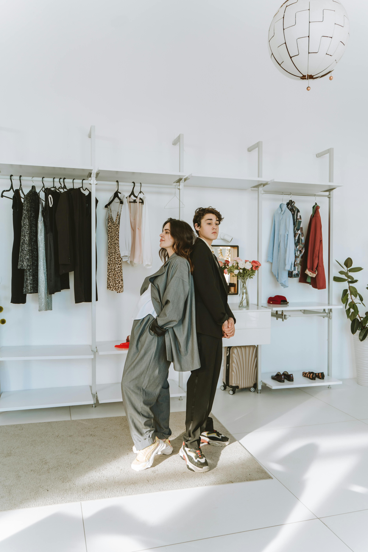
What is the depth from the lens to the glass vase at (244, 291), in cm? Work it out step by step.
Edges: (244, 278), (244, 307)
Actual size across the line of sight ≈ 29.6 cm
Size in the image = 307 - 278 = 29 px
Focal length ≈ 400 px
Distance = focal length * actual size / size in the image = 400 * 29.6 / 29 = 408.3 cm
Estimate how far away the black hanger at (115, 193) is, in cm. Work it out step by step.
Edges: (117, 180), (105, 207)
Actual size across the line of sight ≈ 28.2 cm
Size in the image = sqrt((117 - 105)^2 + (207 - 180)^2) = 30 px
Distance = focal length * actual size / size in the image = 400 * 28.2 / 30 = 376.0 cm
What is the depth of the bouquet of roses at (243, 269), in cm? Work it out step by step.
Edges: (226, 263), (258, 269)
Actual size across the line of sight ≈ 32.0 cm
Size in the image = sqrt((258 - 226)^2 + (269 - 263)^2) = 33 px
Distance = focal length * actual size / size in the image = 400 * 32.0 / 33 = 387.9 cm
